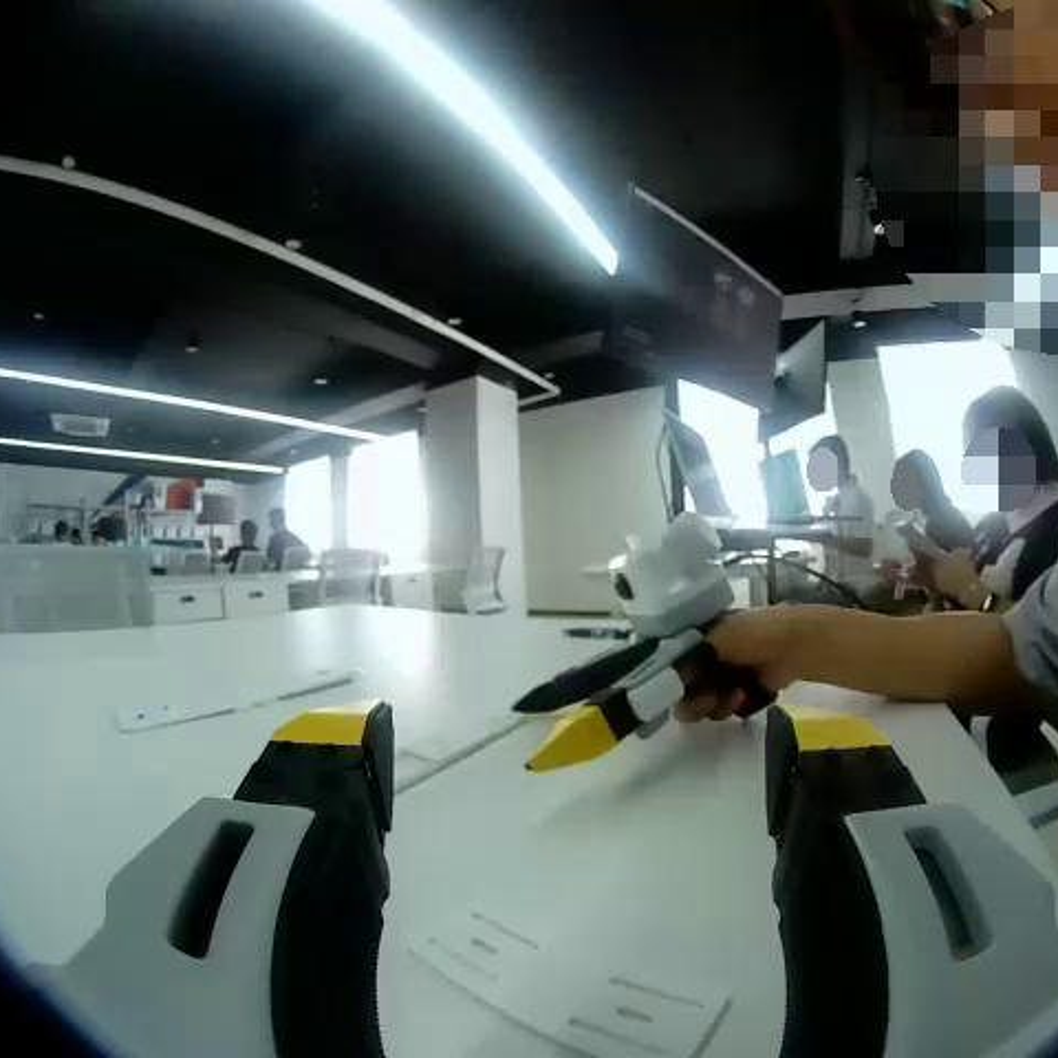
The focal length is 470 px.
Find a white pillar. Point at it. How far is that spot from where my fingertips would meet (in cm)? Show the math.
Where the fingertips would meet: at (565, 700), depth ≈ 12.4 cm
White pillar: at (474, 446), depth ≈ 441.8 cm
Forward = object depth - fingertip depth = 441.8 - 12.4 = 429.4 cm
Right of the fingertips ≈ -96.3 cm
Down from the fingertips ≈ -77.0 cm
Distance = √(forward² + right² + down²) = √(429.4² + (-96.3)² + (-77.0)²) = 446.8 cm
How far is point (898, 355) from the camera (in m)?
3.618
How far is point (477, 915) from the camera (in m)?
0.133
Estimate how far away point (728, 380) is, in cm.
108.6
